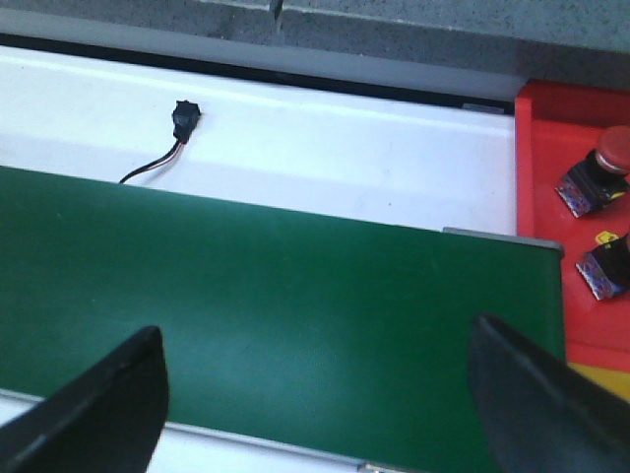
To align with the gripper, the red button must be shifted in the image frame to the left.
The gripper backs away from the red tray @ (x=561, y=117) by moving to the left.
